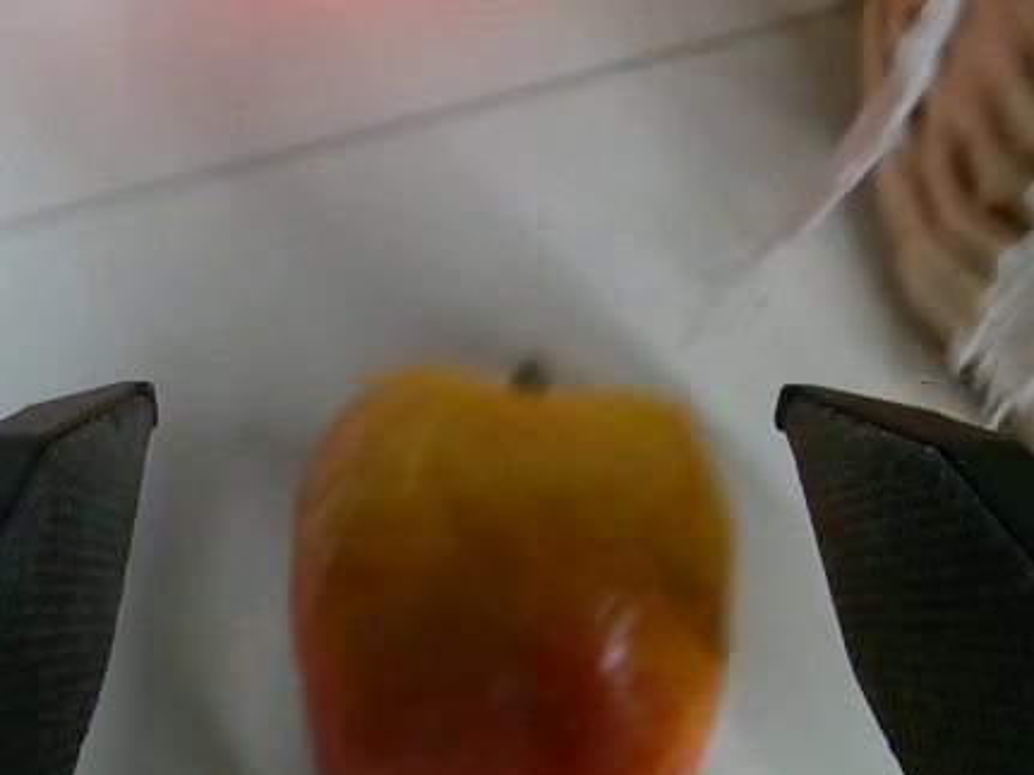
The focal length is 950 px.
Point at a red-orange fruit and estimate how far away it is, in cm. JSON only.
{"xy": [509, 632], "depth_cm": 9.7}
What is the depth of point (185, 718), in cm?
12.7
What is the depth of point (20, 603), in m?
0.07
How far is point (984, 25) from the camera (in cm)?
12.7
